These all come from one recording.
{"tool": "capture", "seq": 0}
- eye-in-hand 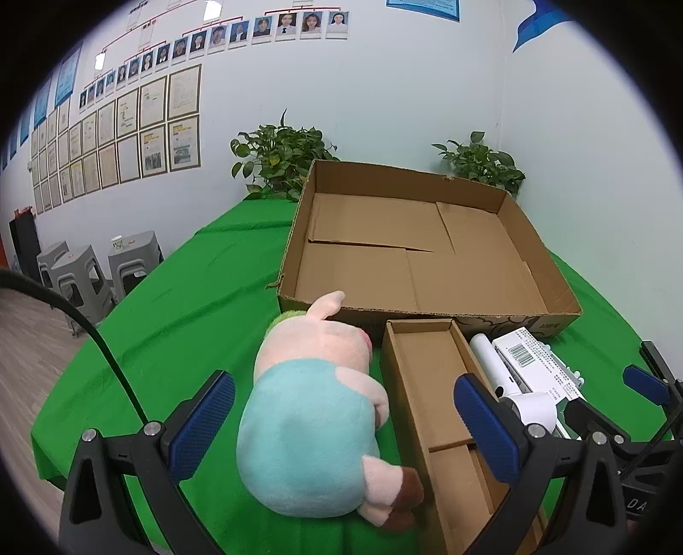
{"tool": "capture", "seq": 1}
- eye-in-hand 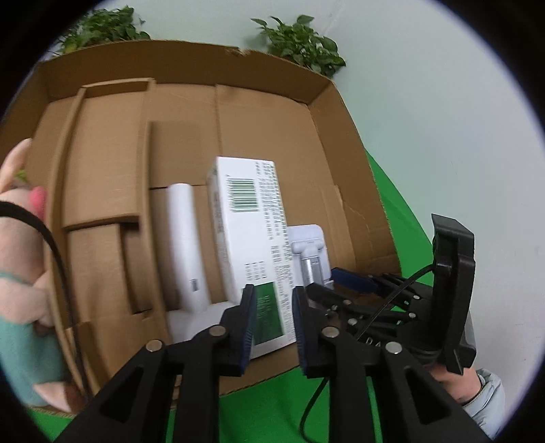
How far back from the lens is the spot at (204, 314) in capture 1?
Roughly 5 in
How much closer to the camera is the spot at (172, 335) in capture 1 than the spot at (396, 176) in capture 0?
14 in
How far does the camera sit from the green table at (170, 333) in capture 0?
Roughly 11 in
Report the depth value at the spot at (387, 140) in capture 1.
Roughly 23 in
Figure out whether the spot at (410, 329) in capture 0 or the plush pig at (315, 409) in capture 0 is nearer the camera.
The plush pig at (315, 409) in capture 0
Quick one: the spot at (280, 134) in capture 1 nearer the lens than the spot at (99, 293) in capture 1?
No
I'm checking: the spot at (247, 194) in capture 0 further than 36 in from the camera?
Yes
